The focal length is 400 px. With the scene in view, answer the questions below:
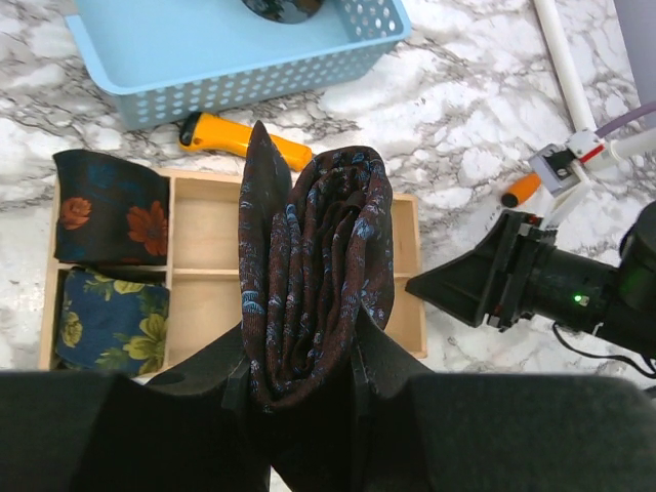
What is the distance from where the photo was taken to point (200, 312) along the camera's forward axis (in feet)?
1.148

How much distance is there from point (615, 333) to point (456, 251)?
0.209 metres

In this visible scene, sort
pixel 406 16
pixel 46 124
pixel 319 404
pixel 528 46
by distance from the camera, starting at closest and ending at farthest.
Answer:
pixel 319 404 < pixel 46 124 < pixel 406 16 < pixel 528 46

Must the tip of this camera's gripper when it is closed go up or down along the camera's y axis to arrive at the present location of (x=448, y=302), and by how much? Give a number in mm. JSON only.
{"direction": "down", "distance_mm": 27}

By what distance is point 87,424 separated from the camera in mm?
35

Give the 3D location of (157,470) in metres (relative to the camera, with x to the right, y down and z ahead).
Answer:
(-0.021, 0.027, 0.048)

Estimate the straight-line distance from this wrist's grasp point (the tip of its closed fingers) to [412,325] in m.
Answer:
0.255

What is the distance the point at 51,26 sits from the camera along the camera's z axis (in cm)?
35.3

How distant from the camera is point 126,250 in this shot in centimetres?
26.7

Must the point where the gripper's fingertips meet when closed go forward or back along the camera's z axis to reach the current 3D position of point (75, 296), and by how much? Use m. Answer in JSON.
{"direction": "forward", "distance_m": 0.106}

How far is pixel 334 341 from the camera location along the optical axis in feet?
0.306

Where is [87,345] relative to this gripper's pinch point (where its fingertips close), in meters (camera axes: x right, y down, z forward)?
(-0.146, 0.041, 0.101)

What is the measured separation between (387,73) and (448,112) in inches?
3.68

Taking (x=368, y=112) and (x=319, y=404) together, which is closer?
(x=319, y=404)

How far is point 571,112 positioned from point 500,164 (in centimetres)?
17.5

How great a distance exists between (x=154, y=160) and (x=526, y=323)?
0.462 m

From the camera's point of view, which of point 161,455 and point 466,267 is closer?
point 161,455

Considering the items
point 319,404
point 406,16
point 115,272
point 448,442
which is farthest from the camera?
point 406,16

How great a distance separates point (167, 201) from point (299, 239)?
0.759 feet

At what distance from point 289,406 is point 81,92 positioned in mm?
382

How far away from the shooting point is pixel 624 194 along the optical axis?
0.624 metres

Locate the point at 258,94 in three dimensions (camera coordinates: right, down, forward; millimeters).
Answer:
(-72, -154, 395)

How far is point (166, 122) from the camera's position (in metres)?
0.366

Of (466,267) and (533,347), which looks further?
(533,347)

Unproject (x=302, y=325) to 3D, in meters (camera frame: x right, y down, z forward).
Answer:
(-0.007, 0.019, 0.101)

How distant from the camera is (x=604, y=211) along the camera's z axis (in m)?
0.598

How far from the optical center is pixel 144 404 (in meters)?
0.043
